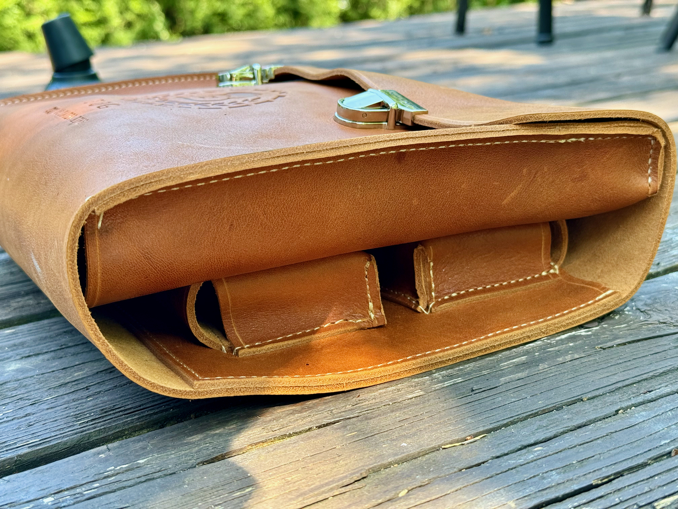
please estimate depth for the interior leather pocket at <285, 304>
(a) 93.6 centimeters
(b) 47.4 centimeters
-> b
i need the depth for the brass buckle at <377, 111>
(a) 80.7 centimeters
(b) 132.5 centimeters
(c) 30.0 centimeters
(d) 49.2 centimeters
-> d
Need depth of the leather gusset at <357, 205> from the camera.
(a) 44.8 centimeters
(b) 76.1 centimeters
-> a
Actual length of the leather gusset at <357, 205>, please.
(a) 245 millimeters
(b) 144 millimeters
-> a
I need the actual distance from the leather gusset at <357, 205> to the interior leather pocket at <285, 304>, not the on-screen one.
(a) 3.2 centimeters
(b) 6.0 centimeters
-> b
